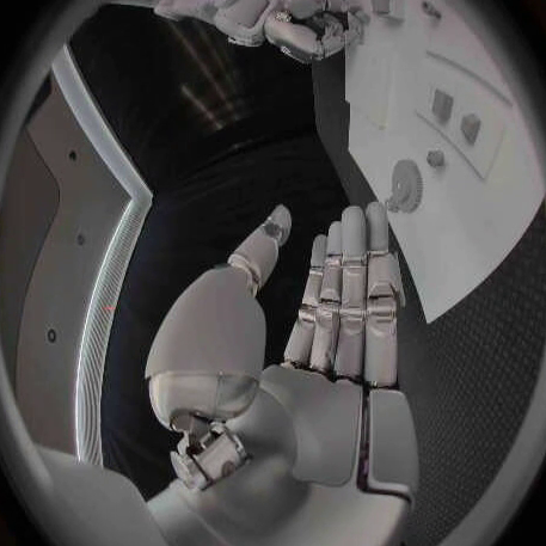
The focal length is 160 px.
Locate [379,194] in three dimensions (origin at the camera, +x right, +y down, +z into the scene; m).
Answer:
(0.174, -0.104, 0.225)

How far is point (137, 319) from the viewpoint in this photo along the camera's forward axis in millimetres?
804

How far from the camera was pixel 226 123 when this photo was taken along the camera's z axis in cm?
76.7

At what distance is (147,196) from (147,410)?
140.9 cm

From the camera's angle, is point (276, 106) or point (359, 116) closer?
point (359, 116)

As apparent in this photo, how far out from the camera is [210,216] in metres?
0.823

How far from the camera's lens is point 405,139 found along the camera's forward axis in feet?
0.449

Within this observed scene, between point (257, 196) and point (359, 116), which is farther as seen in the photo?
point (257, 196)

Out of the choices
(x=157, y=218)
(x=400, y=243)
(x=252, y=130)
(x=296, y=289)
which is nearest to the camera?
(x=400, y=243)

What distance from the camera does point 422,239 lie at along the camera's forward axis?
5.81 inches

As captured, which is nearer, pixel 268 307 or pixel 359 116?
pixel 359 116

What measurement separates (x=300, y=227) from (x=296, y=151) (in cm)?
40.5

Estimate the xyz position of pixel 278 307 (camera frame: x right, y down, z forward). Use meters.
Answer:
(0.021, 0.096, 0.566)

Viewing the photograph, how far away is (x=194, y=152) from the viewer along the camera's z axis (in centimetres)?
92.0

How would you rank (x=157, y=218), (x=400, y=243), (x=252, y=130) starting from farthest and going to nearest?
(x=157, y=218) > (x=252, y=130) > (x=400, y=243)

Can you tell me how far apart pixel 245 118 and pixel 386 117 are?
832 millimetres

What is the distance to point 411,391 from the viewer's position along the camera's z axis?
191 mm

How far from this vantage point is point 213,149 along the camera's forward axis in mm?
914

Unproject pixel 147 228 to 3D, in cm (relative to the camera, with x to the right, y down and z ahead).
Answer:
(-104.8, -29.7, 112.6)

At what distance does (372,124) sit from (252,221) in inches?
22.37

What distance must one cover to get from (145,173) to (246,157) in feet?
2.997

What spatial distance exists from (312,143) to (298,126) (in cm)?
11.7

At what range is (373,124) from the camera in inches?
7.36
